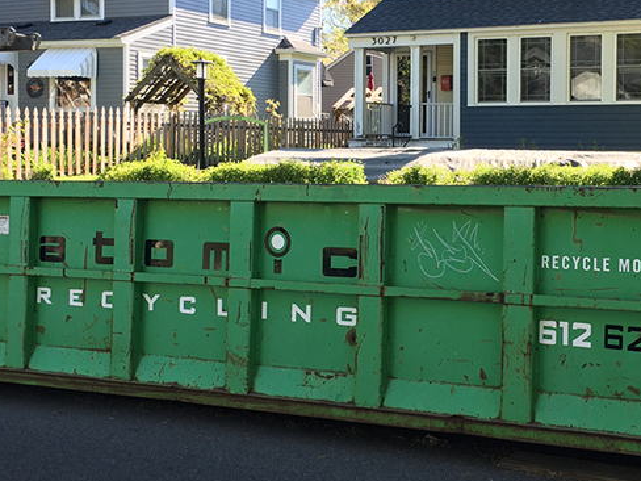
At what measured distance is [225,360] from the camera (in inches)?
228

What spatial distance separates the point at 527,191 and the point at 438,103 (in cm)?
1905

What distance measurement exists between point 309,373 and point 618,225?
77.2 inches

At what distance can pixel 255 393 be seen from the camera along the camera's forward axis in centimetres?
566

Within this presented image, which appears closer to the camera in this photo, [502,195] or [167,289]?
[502,195]

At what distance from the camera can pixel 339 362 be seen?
5460mm

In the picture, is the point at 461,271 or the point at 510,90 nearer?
the point at 461,271

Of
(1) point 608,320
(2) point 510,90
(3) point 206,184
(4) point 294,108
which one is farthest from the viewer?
(4) point 294,108

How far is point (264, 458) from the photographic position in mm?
5275

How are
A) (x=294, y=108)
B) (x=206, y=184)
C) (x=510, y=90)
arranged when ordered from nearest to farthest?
(x=206, y=184) < (x=510, y=90) < (x=294, y=108)

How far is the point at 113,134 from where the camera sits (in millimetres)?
20372

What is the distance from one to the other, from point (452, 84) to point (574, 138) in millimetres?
3743

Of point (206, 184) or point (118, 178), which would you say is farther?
point (118, 178)

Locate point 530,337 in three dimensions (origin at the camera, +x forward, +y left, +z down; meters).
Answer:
(4.86, -1.08, 0.50)

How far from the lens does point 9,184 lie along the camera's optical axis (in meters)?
6.50

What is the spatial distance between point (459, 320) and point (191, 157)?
17278mm

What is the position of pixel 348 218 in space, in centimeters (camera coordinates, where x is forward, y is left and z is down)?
(547, -16, -12)

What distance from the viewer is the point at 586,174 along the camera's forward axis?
9.23 meters

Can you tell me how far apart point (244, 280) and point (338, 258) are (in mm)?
589

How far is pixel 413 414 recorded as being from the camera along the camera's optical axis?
5.18 metres

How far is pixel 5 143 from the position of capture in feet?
58.9

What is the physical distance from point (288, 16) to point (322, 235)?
31.0 metres

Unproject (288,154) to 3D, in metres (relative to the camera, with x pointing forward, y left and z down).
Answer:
(18.09, 0.60, -1.62)
